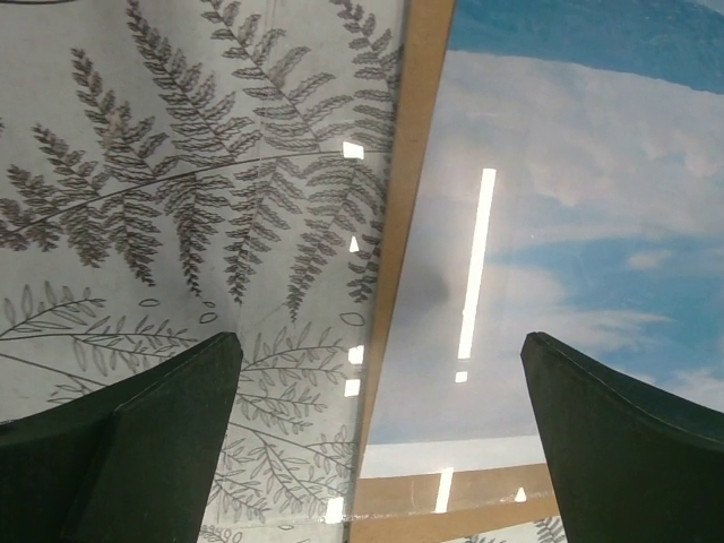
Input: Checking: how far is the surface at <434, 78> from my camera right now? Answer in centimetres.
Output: It's roughly 14.7 cm from the lens.
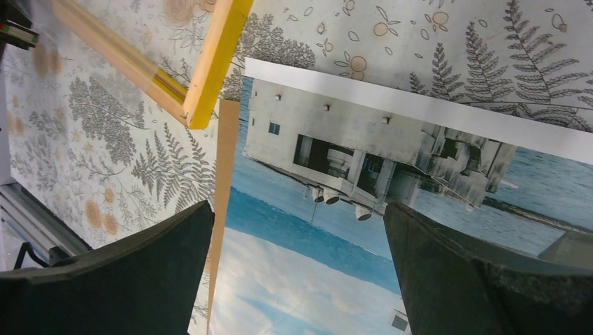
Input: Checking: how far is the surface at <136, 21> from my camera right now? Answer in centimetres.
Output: It's roughly 29.5 cm from the lens.
